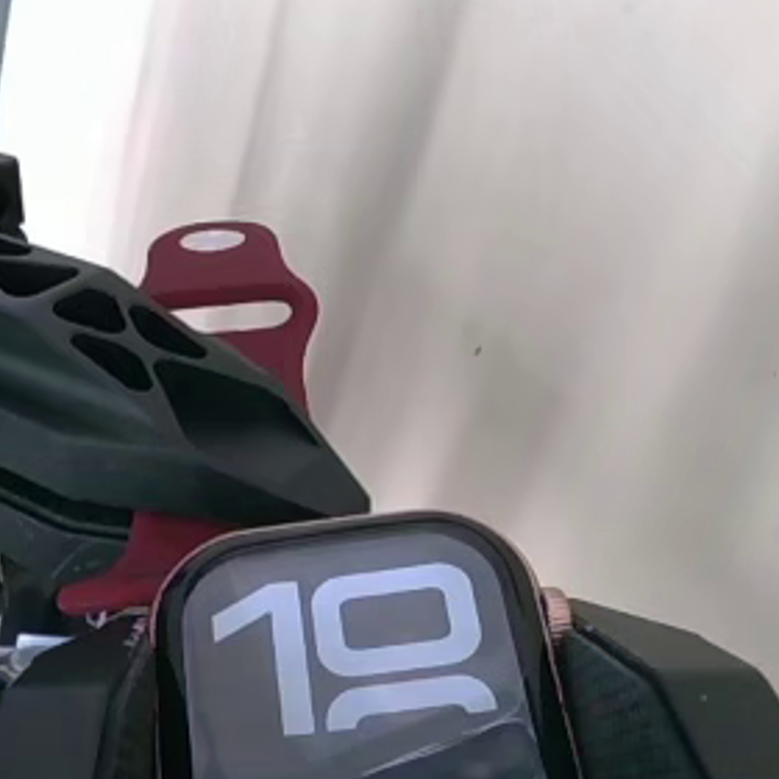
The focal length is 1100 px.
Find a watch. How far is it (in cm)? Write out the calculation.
Pixel: (368, 749)
Edge pixels: (159, 773), (569, 732)
Size in the image = sqrt((569 - 159)**2 + (773 - 732)**2) = 412 px
Actual size ~ 3.3 cm
Distance from the camera = focal length * actual size / size in the image = 1100 * 3.3 / 412 = 8.8 cm
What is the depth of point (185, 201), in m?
0.355
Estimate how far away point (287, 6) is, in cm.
29.1
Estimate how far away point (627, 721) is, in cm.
8.0
